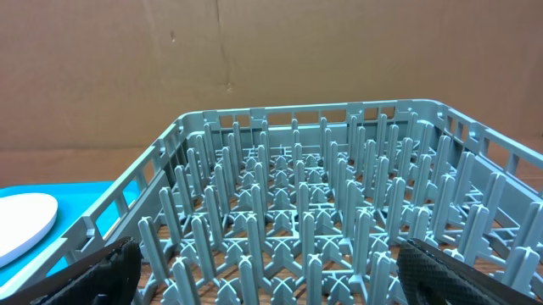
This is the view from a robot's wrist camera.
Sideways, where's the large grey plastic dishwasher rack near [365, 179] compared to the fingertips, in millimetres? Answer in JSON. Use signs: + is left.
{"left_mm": -150}
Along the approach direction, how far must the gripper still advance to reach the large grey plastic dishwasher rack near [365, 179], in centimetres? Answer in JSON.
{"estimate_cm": 30.8}
